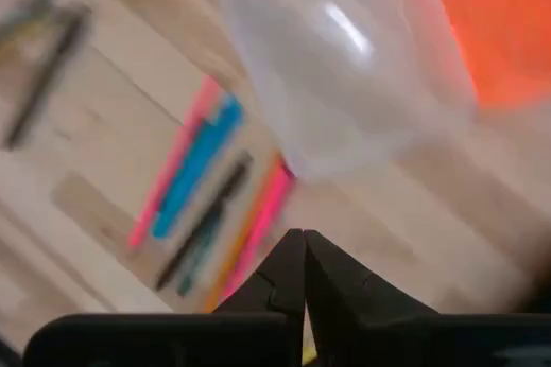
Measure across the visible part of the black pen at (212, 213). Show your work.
Actual size ≈ 13.3 cm
Edge pixels: (166, 283), (250, 157)
Size in the image = √((250 - 166)² + (283 - 157)²) = 151 px
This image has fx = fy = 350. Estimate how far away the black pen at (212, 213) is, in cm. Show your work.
Depth = focal length × actual size / size in the image = 350 × 13.3 / 151 = 30.8 cm
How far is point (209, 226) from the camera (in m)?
0.290
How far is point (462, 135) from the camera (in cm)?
26.3
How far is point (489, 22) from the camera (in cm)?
25.0
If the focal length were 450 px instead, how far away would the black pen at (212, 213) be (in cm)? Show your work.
Depth = focal length × actual size / size in the image = 450 × 13.3 / 151 = 39.6 cm
